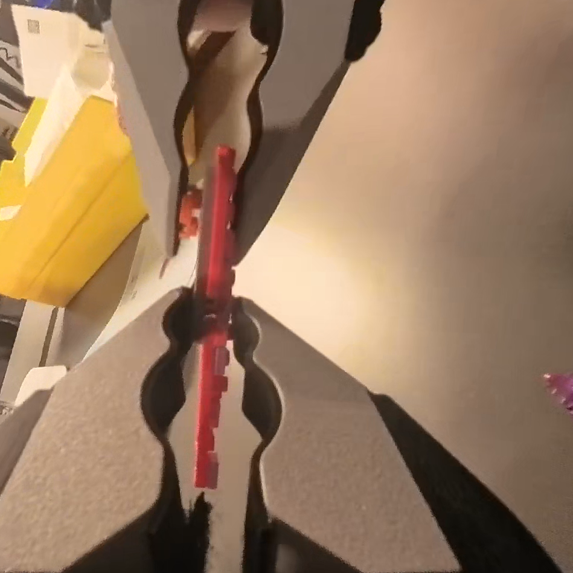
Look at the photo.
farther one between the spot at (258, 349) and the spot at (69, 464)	the spot at (258, 349)
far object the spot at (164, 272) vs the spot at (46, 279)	the spot at (46, 279)
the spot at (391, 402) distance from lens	9.5 cm
